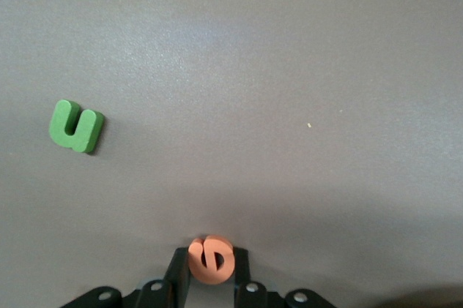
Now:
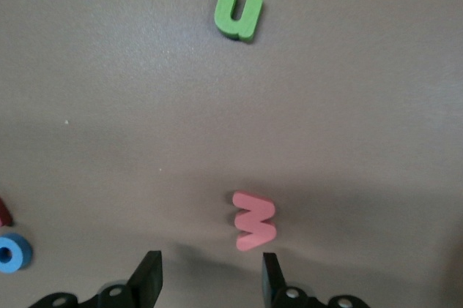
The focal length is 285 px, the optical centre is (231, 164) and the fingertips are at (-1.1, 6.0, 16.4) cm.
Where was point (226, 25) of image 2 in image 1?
[60, 140]
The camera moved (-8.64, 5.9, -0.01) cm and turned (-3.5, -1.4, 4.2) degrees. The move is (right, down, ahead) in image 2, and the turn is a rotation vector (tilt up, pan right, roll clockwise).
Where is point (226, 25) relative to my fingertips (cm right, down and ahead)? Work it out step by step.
Match in image 1: (60, 140)
Lens distortion: small
Without the rotation = (60, 140) rotated by (3.5, 1.4, -4.2) degrees = (66, 135)
Disparity in x = 66 - 226 = -160 px
Pixels from centre = 66 - 231 = -165 px
Depth = (focal length × move right - pixels from centre × move ahead) / disparity = (285 × (-8.64) - (-165) × (-0.01)) / (-160) = (-2462.4 - 1.65) / (-160) = -2464.05 / (-160) = 15.4 cm
Right of the camera = (x - centre x) × depth / focal length = (226 - 231) × 15.4 / 285 = -0.3 cm
Down from the camera = (y - centre y) × depth / focal length = (25 - 164) × 15.4 / 285 = -7.5 cm
From the fingertips = (right, down, depth) - fingertips = (-0.3, -7.5, 15.4) - (-1.1, 6.0, 16.4) = (0.8, -13.5, -1.0) cm
Would closing now pinch that exact spot? no
